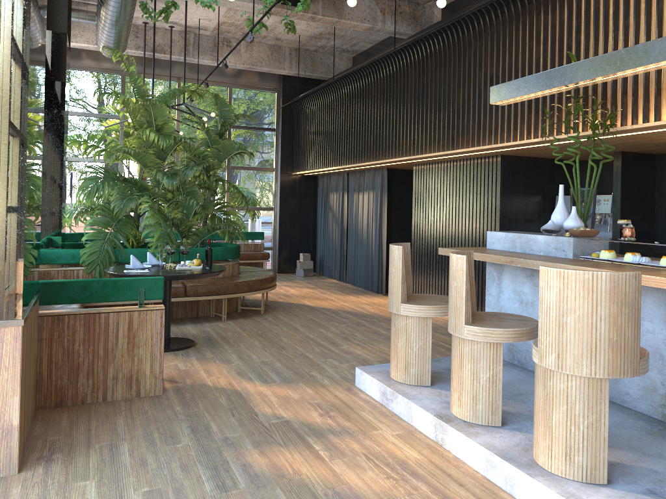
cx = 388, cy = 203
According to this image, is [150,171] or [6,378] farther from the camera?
[150,171]

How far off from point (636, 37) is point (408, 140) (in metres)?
3.56

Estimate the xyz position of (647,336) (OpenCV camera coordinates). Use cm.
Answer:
(160, 82, 356)

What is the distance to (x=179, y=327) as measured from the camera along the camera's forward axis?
21.1ft

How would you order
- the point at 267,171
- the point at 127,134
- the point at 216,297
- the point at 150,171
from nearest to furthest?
the point at 216,297 → the point at 150,171 → the point at 127,134 → the point at 267,171

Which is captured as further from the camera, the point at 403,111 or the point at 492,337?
the point at 403,111

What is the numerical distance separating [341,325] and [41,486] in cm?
411

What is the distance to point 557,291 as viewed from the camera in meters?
2.70

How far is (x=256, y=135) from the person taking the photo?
463 inches

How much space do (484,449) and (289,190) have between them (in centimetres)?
931

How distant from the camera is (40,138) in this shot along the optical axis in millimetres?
3651

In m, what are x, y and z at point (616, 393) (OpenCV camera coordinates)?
(1.49, 1.24, 3.76)

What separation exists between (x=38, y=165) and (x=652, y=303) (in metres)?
3.85

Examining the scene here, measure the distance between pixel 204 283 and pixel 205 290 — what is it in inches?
3.0

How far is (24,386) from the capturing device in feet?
10.1

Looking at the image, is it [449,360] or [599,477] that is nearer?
[599,477]

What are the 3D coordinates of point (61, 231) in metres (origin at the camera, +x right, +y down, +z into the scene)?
(-3.66, 0.32, 6.47)

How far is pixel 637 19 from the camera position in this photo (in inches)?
174

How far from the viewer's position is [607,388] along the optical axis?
8.61ft

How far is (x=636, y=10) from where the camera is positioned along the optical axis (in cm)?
442

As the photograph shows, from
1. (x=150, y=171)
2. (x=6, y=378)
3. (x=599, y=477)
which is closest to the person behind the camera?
(x=599, y=477)

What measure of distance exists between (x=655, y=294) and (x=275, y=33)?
27.8 feet

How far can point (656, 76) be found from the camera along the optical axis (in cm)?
423
